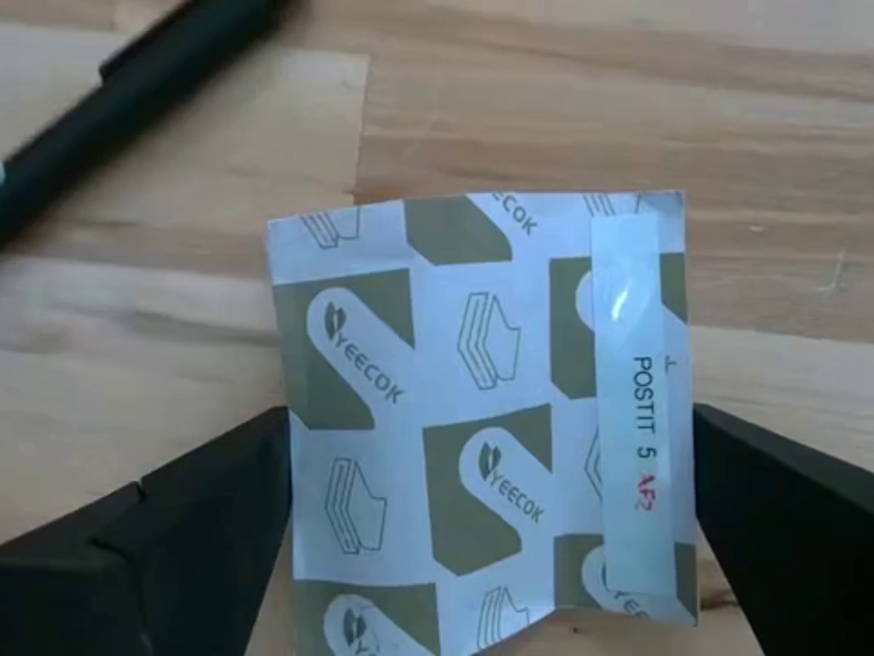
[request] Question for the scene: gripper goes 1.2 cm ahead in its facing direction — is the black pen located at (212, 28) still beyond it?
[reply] yes
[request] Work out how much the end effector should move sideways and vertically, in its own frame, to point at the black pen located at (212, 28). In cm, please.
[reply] 5.2 left, 6.9 up
